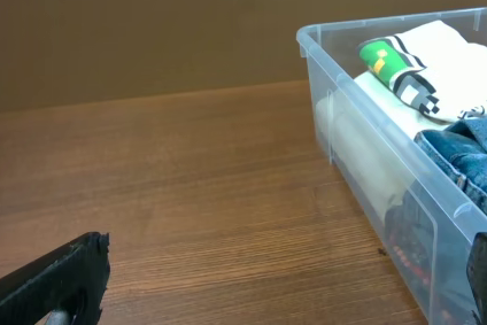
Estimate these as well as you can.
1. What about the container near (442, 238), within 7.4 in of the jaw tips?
Yes
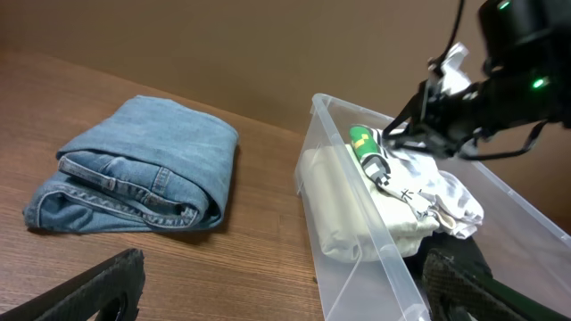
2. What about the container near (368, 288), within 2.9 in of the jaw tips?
No
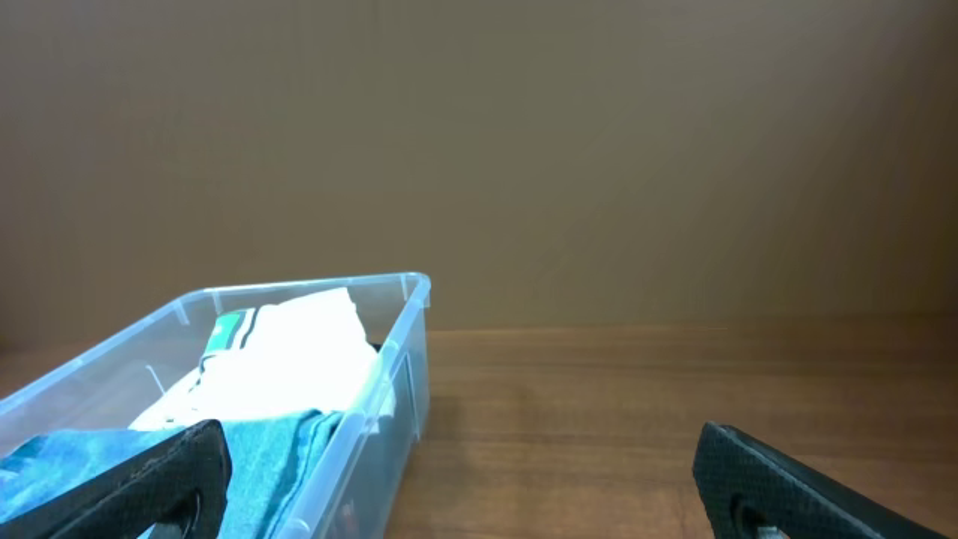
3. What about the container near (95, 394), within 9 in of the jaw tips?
No
